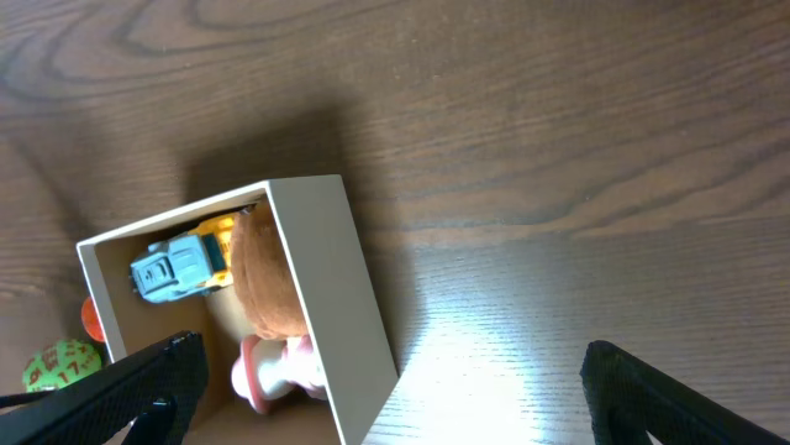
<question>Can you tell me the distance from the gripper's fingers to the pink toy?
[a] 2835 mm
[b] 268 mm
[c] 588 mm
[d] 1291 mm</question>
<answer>[b]</answer>
